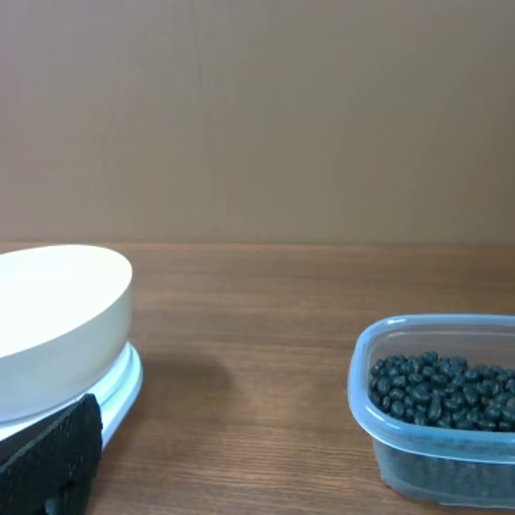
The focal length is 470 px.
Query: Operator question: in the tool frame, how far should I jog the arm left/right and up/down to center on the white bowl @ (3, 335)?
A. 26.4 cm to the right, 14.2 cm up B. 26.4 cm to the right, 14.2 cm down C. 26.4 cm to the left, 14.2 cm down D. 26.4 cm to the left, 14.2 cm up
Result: C
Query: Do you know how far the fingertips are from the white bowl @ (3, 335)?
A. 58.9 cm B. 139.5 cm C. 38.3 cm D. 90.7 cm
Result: C
